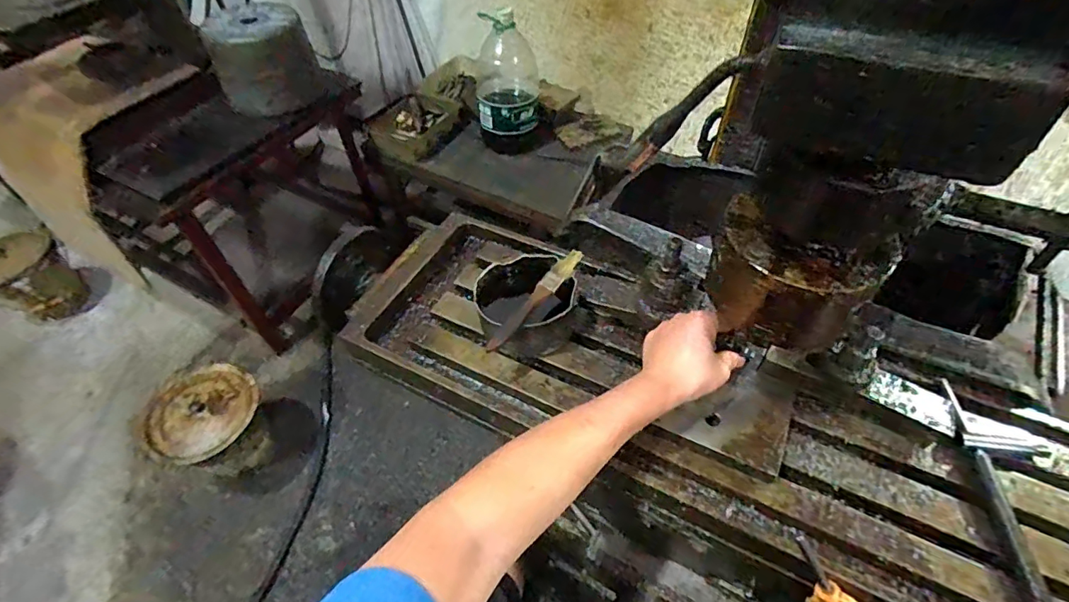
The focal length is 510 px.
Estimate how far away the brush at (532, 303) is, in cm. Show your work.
Edges: (486, 347), (581, 252)
Real size parallel to the image plane ≈ 14.1 cm
Size in the image = √((581 - 486)² + (347 - 252)²) = 134 px
Distance = focal length · real size / size in the image = 510 · 14.1 / 134 = 53.7 cm
